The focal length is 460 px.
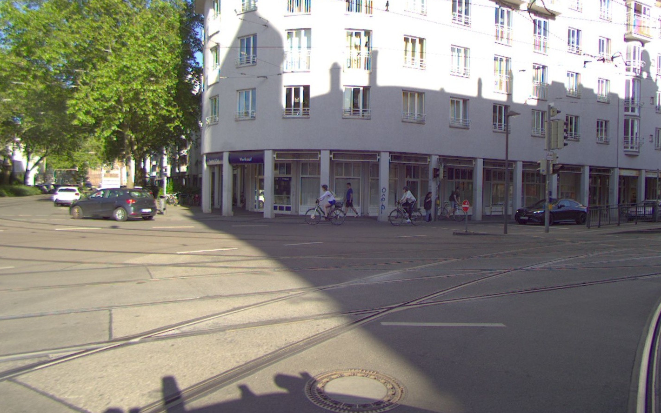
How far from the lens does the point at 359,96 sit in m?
23.0

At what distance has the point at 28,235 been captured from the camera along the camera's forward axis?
10312mm

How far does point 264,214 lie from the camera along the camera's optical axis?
23.7 metres

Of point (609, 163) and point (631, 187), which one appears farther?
point (631, 187)

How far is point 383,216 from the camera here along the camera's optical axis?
23328 mm

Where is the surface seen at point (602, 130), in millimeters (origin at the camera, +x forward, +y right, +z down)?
(31679, 19352, -5195)

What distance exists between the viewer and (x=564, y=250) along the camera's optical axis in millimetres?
10270

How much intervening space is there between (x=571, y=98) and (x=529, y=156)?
5.68 meters

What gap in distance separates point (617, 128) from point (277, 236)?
99.9ft

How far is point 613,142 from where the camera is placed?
1257 inches

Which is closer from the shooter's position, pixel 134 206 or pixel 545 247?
pixel 545 247

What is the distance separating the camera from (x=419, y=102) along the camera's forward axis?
79.7 ft

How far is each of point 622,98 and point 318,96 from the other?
23857 millimetres

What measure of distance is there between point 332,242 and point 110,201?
13.6 meters

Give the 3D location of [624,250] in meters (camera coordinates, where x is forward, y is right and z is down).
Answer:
(10.48, 6.86, 1.00)

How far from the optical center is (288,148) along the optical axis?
23.5 metres

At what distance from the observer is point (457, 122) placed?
995 inches

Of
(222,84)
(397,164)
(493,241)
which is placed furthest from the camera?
(397,164)

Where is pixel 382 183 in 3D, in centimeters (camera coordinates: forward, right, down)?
(2324, 263, -115)

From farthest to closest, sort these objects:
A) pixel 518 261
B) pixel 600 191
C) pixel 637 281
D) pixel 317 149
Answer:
pixel 600 191 > pixel 317 149 > pixel 518 261 > pixel 637 281

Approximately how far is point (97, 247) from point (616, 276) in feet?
28.8

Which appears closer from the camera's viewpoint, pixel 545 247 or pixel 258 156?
pixel 545 247

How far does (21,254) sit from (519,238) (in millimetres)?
11616
